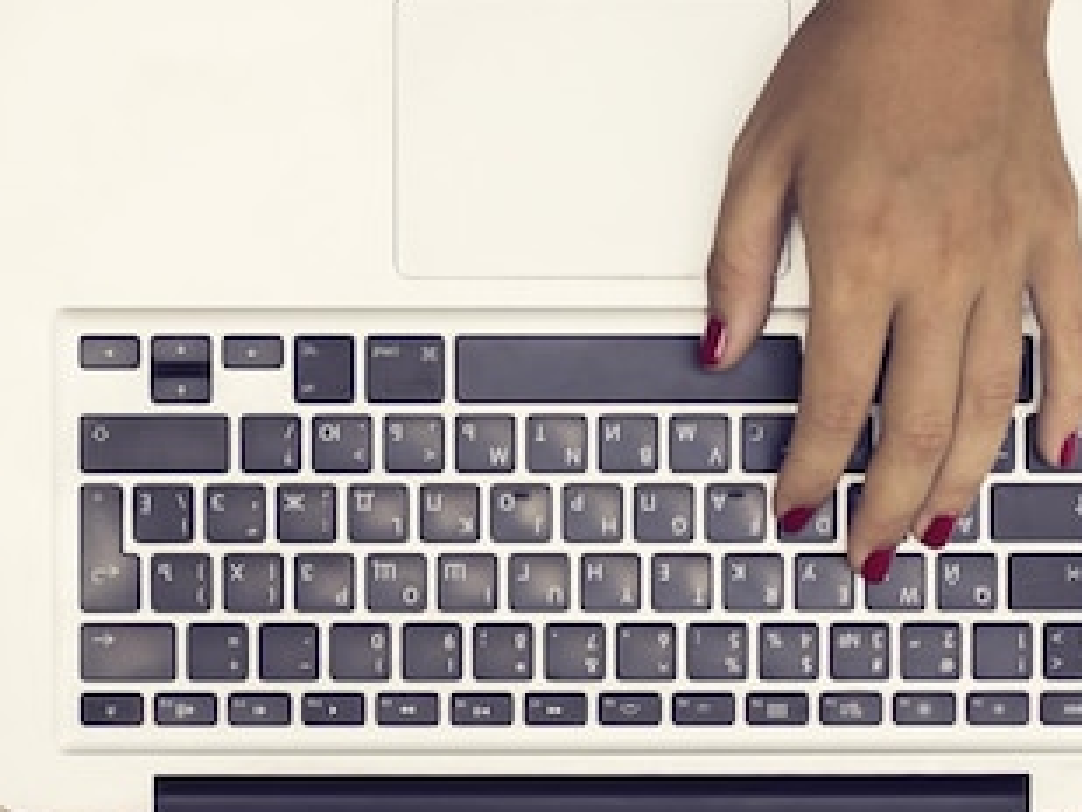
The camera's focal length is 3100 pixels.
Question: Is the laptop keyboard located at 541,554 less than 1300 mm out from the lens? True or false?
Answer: True

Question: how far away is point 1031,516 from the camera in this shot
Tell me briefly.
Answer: Point 1031,516 lies at roughly 775 mm from the camera.

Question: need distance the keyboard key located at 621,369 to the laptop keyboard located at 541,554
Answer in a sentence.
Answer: Measured point to point, the keyboard key located at 621,369 and the laptop keyboard located at 541,554 are 50 mm apart.

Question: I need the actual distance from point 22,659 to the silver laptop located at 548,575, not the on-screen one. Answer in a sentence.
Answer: A string stretched from point 22,659 to the silver laptop located at 548,575 would measure 134 mm.

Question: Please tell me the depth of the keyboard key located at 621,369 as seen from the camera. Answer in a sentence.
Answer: The distance from the camera to the keyboard key located at 621,369 comes out to 772 mm.

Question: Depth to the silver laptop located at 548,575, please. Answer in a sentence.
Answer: The z-distance from the camera to the silver laptop located at 548,575 is 774 mm.

